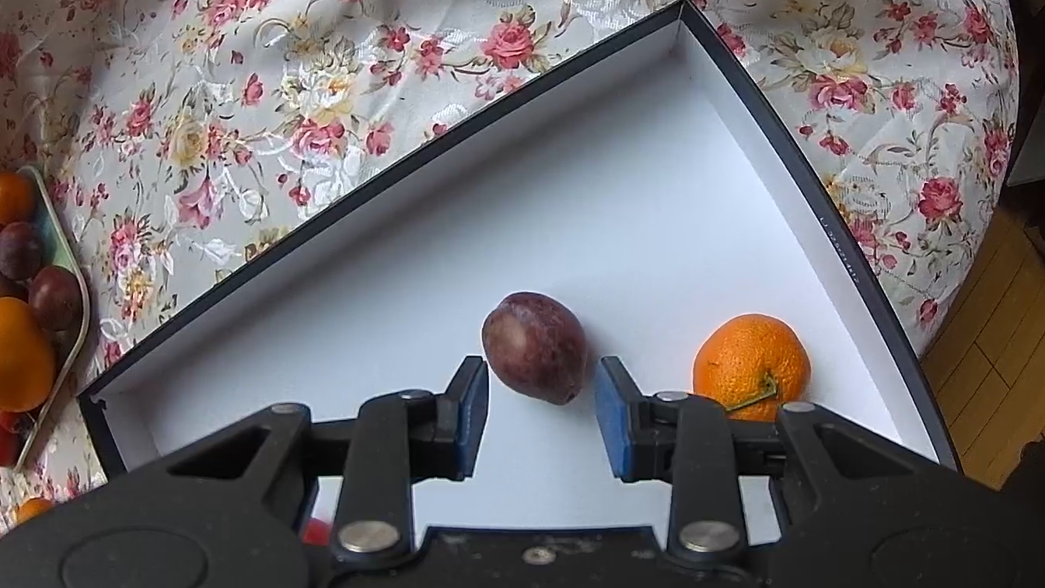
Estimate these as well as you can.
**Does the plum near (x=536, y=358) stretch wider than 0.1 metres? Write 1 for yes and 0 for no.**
0

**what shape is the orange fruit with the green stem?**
it's roundish, like a slightly flattened ball.

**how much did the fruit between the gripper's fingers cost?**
can't tell its price from a photo.

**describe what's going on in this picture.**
a black gripper is reaching into a white box with a dark rim, with its fingers on either side of a dark reddish-purple fruit. an orange citrus fruit with a green stem sits to the right in the same box. the box rests on a flowery cloth, and there's a dish of more fruit at the left edge.

